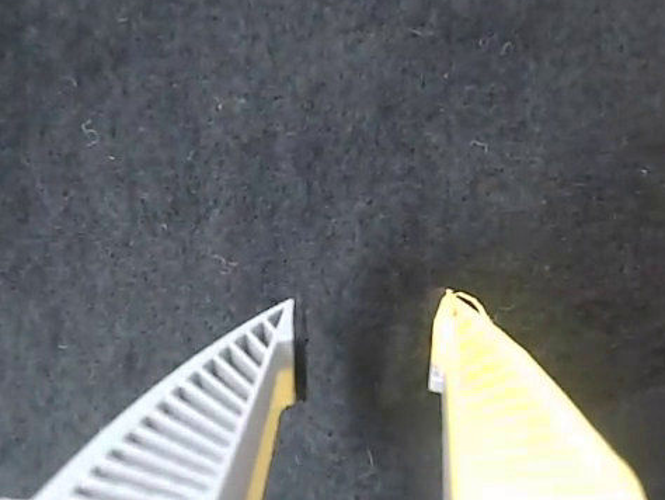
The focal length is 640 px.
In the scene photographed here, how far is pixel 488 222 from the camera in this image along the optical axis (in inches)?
5.39

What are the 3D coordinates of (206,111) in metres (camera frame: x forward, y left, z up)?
(0.147, 0.029, 0.032)

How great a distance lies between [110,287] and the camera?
0.15m

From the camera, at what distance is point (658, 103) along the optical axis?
13.2 centimetres

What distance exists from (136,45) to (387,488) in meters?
0.12

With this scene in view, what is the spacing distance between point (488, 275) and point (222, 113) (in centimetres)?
7.0

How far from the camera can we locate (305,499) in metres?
0.14

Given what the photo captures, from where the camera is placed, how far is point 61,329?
15.3 centimetres

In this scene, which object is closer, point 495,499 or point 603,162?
point 495,499

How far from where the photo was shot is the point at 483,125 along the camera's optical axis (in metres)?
0.14

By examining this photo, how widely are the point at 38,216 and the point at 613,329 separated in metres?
0.13

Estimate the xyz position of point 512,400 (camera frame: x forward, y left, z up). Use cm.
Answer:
(9.7, -2.7, -2.3)

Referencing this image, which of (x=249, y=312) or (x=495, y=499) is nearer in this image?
(x=495, y=499)

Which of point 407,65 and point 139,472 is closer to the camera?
point 139,472

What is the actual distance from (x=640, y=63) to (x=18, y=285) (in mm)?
149

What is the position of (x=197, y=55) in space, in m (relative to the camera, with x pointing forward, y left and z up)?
(0.148, 0.032, 0.045)

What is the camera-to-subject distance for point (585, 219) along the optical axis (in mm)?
134

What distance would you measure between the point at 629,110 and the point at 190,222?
99 millimetres

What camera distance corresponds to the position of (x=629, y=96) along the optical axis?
0.435ft

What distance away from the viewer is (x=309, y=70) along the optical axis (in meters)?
0.14

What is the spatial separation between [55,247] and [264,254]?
5.1 cm
